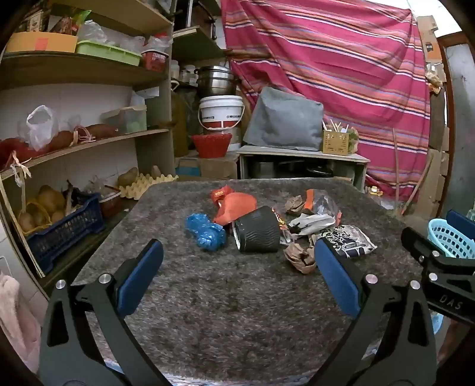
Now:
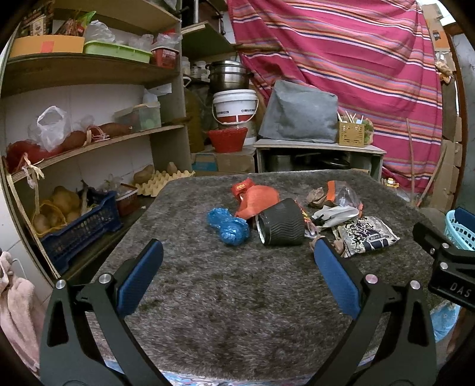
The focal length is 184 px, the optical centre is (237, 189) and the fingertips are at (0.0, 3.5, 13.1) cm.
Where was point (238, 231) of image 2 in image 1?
[214, 237]
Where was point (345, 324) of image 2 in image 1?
[318, 330]
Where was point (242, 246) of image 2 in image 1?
[218, 252]
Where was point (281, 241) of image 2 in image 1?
[256, 248]
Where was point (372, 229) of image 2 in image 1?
[348, 237]
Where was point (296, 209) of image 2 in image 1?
[272, 217]
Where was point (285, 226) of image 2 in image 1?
[259, 233]
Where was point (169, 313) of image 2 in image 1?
[147, 314]
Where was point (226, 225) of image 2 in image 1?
[203, 231]
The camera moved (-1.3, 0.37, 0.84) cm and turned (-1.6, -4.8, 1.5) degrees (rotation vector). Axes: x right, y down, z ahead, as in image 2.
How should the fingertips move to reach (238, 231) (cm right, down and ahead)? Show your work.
In image 1: (214, 237)
Lens distortion: small
Corrected for the turn = (214, 237) rotated by (1.6, 4.8, -1.5) degrees = (231, 232)
Parallax in x = 231 - 238 = -7 px, too small to triangulate
Depth by eye ≈ 29.3 cm
Right of the camera = (x - centre x) · depth / focal length = (238 - 237) · 29.3 / 184 = 0.2 cm
Down from the camera = (y - centre y) · depth / focal length = (231 - 189) · 29.3 / 184 = 6.7 cm
Offset = (right, down, depth) - fingertips = (0.2, 6.7, 29.3) - (0.0, 3.5, 13.1) = (0.2, 3.2, 16.2) cm
Would closing now pinch that exact spot? no
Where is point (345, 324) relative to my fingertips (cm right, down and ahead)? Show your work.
In image 1: (318, 330)
Lens distortion: too large to triangulate
Depth by eye ≈ 14.0 cm
Right of the camera ≈ 12.4 cm
Down from the camera ≈ 15.5 cm
Offset = (right, down, depth) - fingertips = (12.4, 15.5, 14.0) - (0.0, 3.5, 13.1) = (12.4, 12.0, 0.9) cm
Would closing now pinch that exact spot? no
